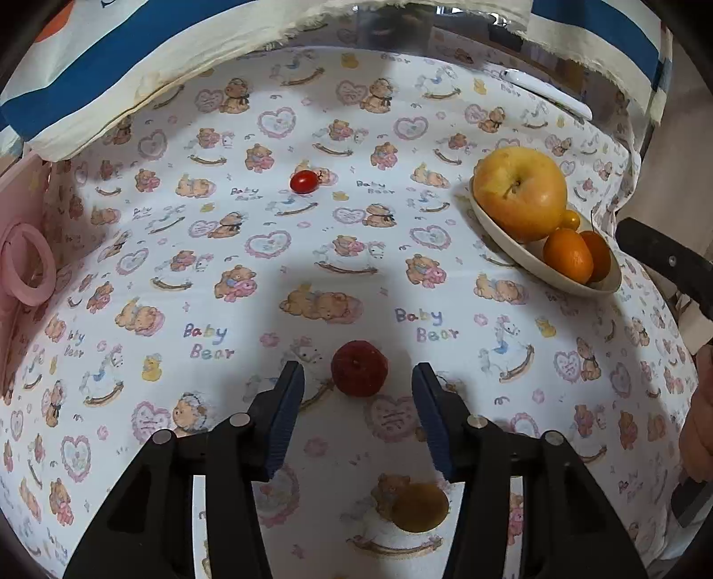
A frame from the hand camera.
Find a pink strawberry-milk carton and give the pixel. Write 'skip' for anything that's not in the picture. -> skip
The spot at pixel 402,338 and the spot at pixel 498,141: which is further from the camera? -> spot at pixel 498,141
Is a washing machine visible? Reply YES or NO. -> NO
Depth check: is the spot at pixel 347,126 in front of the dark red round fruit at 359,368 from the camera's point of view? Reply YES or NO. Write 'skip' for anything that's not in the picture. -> NO
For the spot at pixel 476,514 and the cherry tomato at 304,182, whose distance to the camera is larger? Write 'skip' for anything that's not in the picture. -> cherry tomato at 304,182
